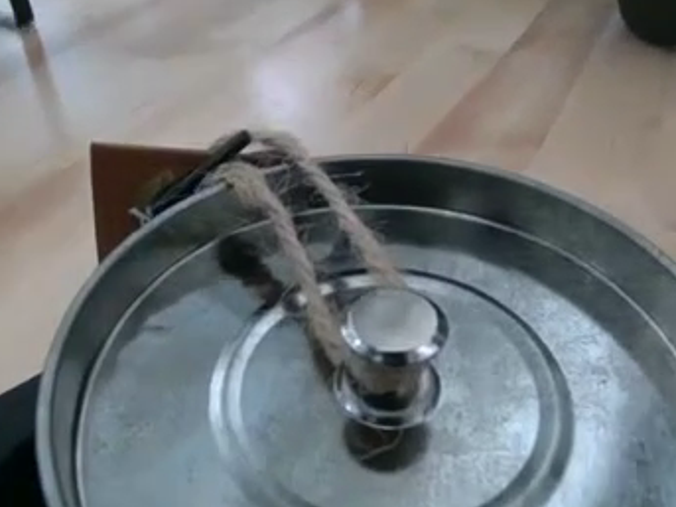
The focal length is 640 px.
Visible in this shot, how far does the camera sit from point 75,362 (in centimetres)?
8.7

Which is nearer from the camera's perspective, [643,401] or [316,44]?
[643,401]

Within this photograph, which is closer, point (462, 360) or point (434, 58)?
point (462, 360)

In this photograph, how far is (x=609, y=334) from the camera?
3.83 inches

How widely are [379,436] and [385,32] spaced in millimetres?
374

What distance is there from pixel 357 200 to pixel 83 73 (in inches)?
12.10

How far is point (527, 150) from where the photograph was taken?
0.298 metres

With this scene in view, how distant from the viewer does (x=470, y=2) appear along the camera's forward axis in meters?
0.466

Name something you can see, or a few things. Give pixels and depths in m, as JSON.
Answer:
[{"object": "silver round-topped candle stick holder", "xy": [403, 381], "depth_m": 0.086}]

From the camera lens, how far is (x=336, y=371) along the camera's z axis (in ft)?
0.304

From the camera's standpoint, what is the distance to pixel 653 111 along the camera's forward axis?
33.0 centimetres

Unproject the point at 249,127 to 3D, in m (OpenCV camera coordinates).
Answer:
(-0.044, -0.062, 0.315)

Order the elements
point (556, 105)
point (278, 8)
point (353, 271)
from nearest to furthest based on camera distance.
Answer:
1. point (353, 271)
2. point (556, 105)
3. point (278, 8)

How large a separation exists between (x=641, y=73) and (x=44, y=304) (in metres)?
0.337

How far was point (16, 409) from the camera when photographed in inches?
2.88

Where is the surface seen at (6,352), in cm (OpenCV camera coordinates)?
(-10.4, 3.1, 19.6)

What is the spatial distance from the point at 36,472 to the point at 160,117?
278 millimetres

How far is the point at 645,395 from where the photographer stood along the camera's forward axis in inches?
3.41
